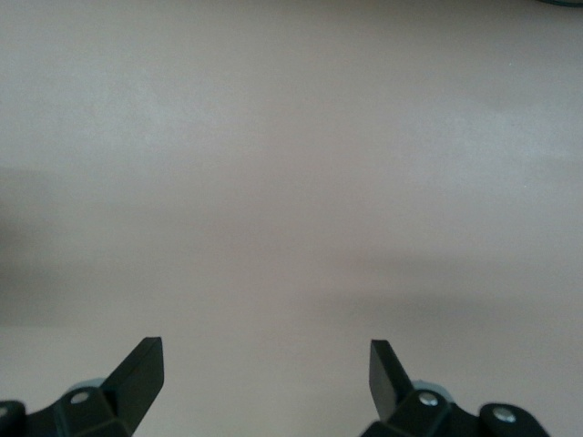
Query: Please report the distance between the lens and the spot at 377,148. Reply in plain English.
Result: In this image, the depth of the spot at 377,148 is roughly 55.4 cm.
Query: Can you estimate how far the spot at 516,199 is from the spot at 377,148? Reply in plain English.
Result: Measured point to point, the spot at 377,148 and the spot at 516,199 are 24.5 cm apart.
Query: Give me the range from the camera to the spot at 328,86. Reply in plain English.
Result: From where the picture was taken, the spot at 328,86 is about 54.0 cm away.
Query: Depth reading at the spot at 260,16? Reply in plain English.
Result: By my estimate, the spot at 260,16 is 52.4 cm from the camera.
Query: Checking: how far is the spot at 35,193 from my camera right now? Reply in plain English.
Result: The camera sees the spot at 35,193 at a depth of 54.7 cm.
